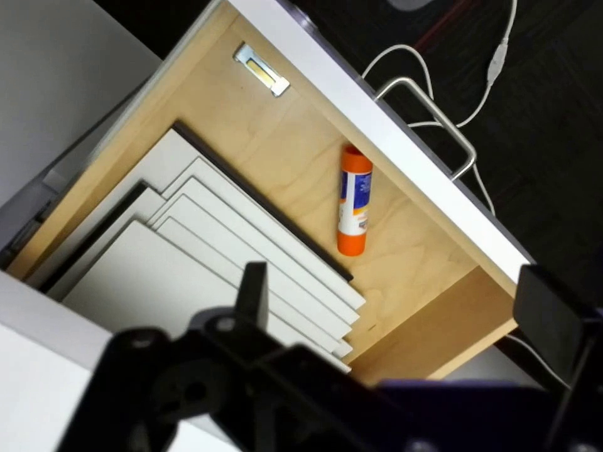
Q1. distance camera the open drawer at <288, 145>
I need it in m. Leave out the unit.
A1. 0.403

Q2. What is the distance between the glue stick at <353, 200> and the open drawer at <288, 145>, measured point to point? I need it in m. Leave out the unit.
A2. 0.075

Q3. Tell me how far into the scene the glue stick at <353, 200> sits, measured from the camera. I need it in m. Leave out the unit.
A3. 0.408

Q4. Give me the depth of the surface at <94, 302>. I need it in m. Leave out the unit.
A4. 0.436

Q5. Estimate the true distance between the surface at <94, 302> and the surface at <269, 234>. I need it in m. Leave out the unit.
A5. 0.177

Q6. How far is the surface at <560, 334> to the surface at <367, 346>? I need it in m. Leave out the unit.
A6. 0.416

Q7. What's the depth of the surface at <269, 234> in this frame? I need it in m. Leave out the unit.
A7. 0.434

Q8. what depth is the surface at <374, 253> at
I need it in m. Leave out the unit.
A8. 0.470

